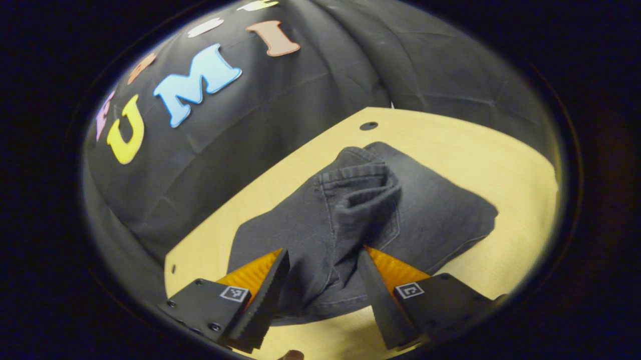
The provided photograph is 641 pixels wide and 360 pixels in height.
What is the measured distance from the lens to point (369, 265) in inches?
3.84

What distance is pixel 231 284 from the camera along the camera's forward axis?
68mm

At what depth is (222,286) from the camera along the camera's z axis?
57mm

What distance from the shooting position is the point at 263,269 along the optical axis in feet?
0.33

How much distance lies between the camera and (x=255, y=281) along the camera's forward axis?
7.8cm

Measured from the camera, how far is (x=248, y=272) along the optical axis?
8.9cm

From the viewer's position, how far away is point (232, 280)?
7.3 centimetres

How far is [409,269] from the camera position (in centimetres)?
8.2

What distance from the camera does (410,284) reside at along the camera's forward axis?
0.191 feet
